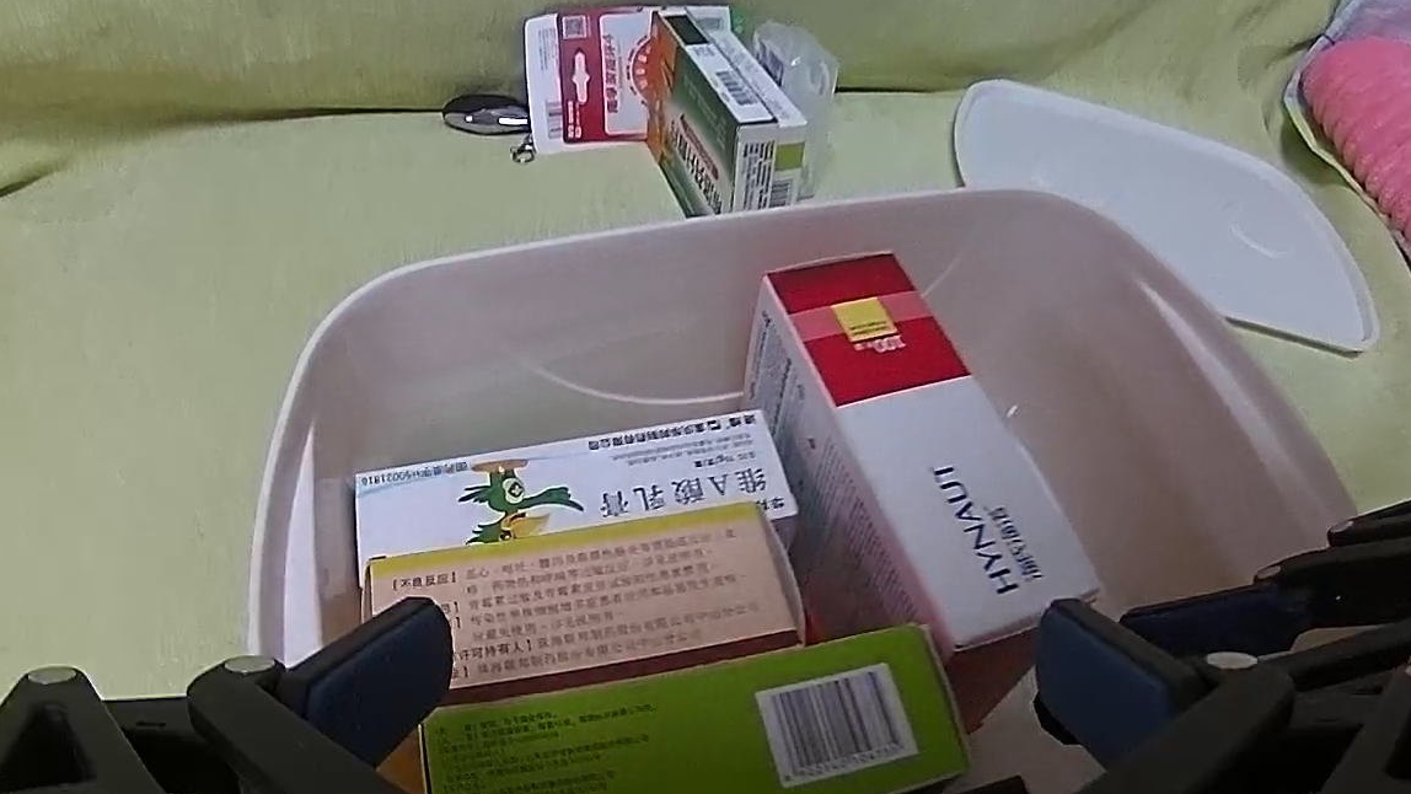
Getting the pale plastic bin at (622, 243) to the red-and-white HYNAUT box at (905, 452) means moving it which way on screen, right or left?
right
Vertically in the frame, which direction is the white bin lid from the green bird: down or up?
up
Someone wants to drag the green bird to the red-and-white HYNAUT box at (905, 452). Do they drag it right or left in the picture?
right
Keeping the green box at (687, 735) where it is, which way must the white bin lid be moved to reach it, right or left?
left
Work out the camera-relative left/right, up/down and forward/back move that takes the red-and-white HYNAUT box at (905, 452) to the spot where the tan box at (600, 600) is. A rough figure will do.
left: 0.08 m, down: 0.03 m, back: 0.02 m
